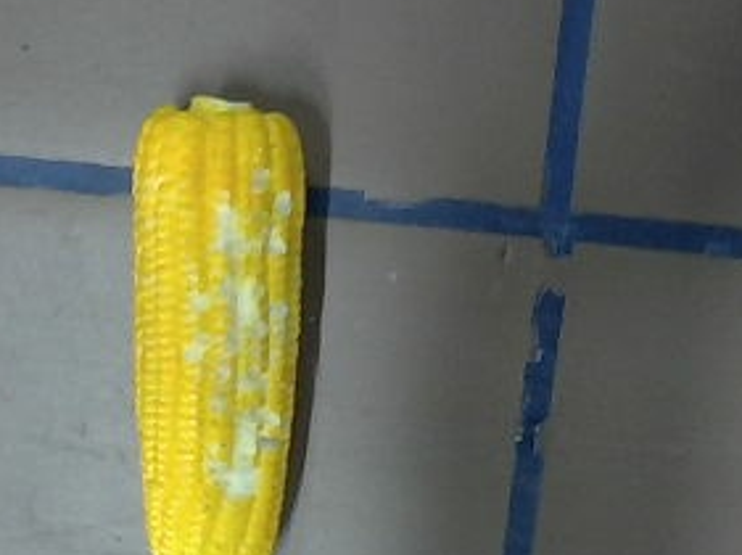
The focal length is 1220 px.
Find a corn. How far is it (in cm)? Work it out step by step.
Pixel: (215, 181)
Edge pixels: (135, 382), (294, 380)
Size in the image = √((294 − 135)² + (382 − 380)²) = 159 px
Physical size ≈ 4.8 cm
Distance from the camera = focal length × physical size / size in the image = 1220 × 4.8 / 159 = 36.8 cm
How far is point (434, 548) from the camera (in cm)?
42.2
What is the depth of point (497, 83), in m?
0.386
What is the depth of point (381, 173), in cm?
39.4
